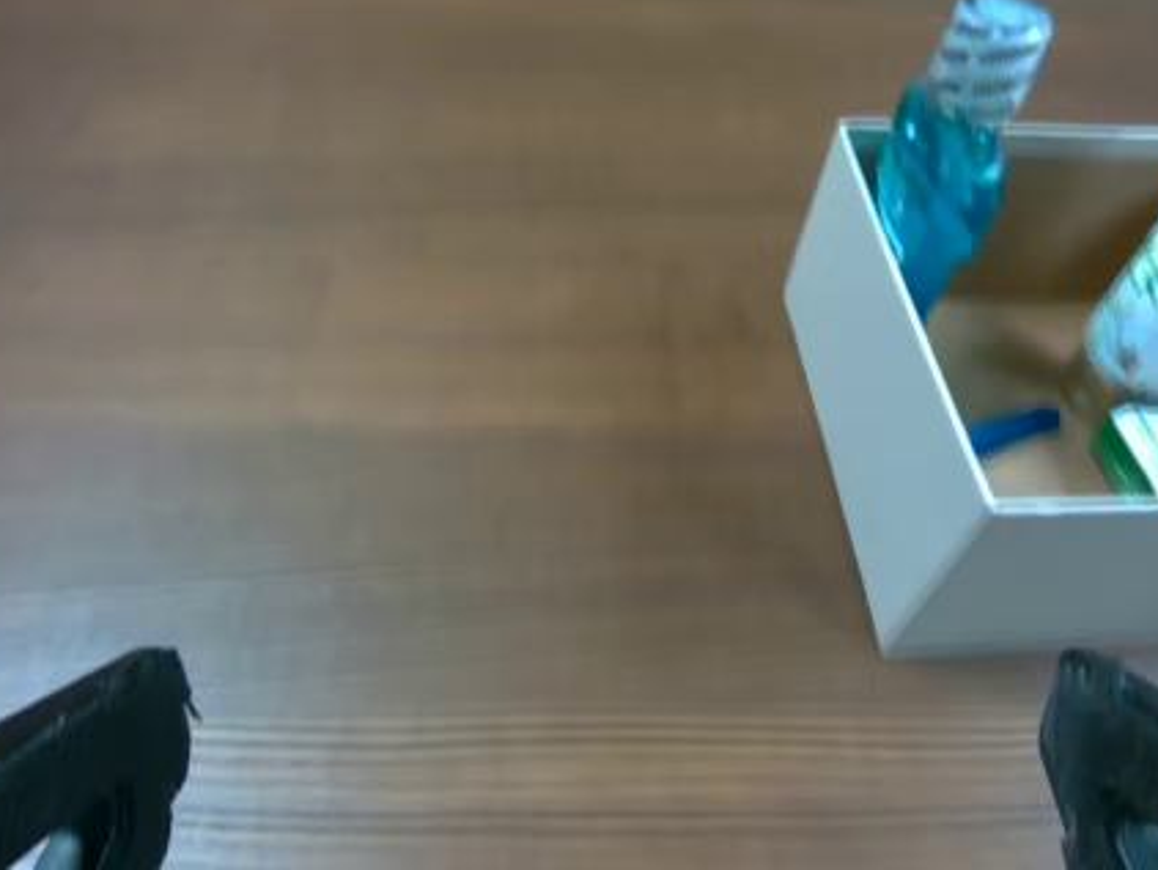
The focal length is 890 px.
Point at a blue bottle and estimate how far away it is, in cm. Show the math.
Location: (939, 168)
Endpoints: (891, 131), (1002, 165)
Span in pixels = sqrt((1002 - 891)**2 + (165 - 131)**2) = 116 px
Physical span ~ 4.0 cm
Distance = focal length * physical span / span in pixels = 890 * 4.0 / 116 = 30.7 cm
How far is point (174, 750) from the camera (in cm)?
9.3
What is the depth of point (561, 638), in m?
0.318
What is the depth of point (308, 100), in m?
0.510
